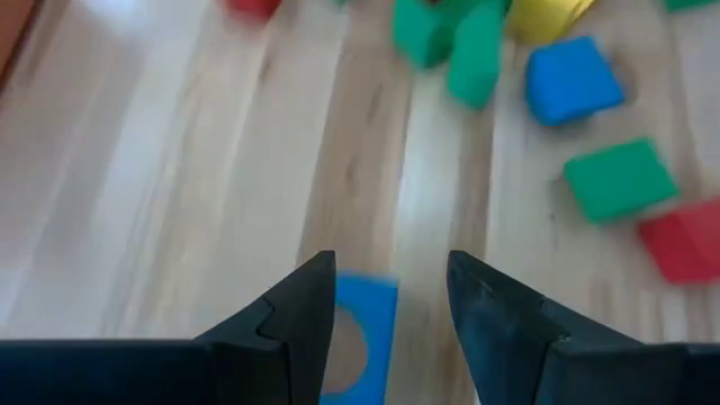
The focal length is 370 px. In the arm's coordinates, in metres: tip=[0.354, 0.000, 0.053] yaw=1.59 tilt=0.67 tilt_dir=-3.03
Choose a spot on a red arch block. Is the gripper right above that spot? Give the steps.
Red arch block: pixel (678, 235)
Where the gripper would land: (394, 288)
Error right in the image ≈ 0.117 m
Error up in the image ≈ 0.019 m
Image right, in the arm's axes = (cos(yaw), sin(yaw)) = (cos(1.59), sin(1.59)) = (-0.019, 1.000)
Image up, in the arm's axes = (-sin(yaw), cos(yaw)) = (-1.000, -0.019)
Move = error right * image right + error up * image up = 0.117 * (-0.019, 1.000) + 0.019 * (-1.000, -0.019) = (-0.021, 0.117) m
Target = tip + move = (0.354, 0.000) + (-0.021, 0.117) = (0.333, 0.117) m
Length of the move = sqrt((-0.021)^2 + 0.117^2) = 0.119 m
Lined up (within 0.02 m)? 0.119 >= 0.02, so no
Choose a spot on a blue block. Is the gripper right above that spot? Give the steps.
Blue block: pixel (574, 89)
Where the gripper would land: (394, 288)
Error right in the image ≈ 0.086 m
Error up in the image ≈ 0.088 m
Image right, in the arm's axes = (cos(yaw), sin(yaw)) = (cos(1.59), sin(1.59)) = (-0.019, 1.000)
Image up, in the arm's axes = (-sin(yaw), cos(yaw)) = (-1.000, -0.019)
Move = error right * image right + error up * image up = 0.086 * (-0.019, 1.000) + 0.088 * (-1.000, -0.019) = (-0.090, 0.084) m
Target = tip + move = (0.354, 0.000) + (-0.090, 0.084) = (0.264, 0.084) m
Length of the move = sqrt((-0.090)^2 + 0.084^2) = 0.123 m
Lined up (within 0.02 m)? 0.123 >= 0.02, so no
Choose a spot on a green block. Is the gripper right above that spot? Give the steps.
Green block: pixel (619, 178)
Where the gripper would land: (394, 288)
Error right in the image ≈ 0.098 m
Error up in the image ≈ 0.044 m
Image right, in the arm's axes = (cos(yaw), sin(yaw)) = (cos(1.59), sin(1.59)) = (-0.019, 1.000)
Image up, in the arm's axes = (-sin(yaw), cos(yaw)) = (-1.000, -0.019)
Move = error right * image right + error up * image up = 0.098 * (-0.019, 1.000) + 0.044 * (-1.000, -0.019) = (-0.046, 0.097) m
Target = tip + move = (0.354, 0.000) + (-0.046, 0.097) = (0.308, 0.097) m
Length of the move = sqrt((-0.046)^2 + 0.097^2) = 0.107 m
Lined up (within 0.02 m)? 0.107 >= 0.02, so no
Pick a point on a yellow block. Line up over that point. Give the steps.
Yellow block: pixel (541, 18)
Where the gripper would land: (394, 288)
Error right in the image ≈ 0.080 m
Error up in the image ≈ 0.134 m
Image right, in the arm's axes = (cos(yaw), sin(yaw)) = (cos(1.59), sin(1.59)) = (-0.019, 1.000)
Image up, in the arm's axes = (-sin(yaw), cos(yaw)) = (-1.000, -0.019)
Move = error right * image right + error up * image up = 0.080 * (-0.019, 1.000) + 0.134 * (-1.000, -0.019) = (-0.136, 0.077) m
Target = tip + move = (0.354, 0.000) + (-0.136, 0.077) = (0.218, 0.077) m
Length of the move = sqrt((-0.136)^2 + 0.077^2) = 0.156 m
Lined up before the move (within 0.02 m)? 0.156 >= 0.02, so no
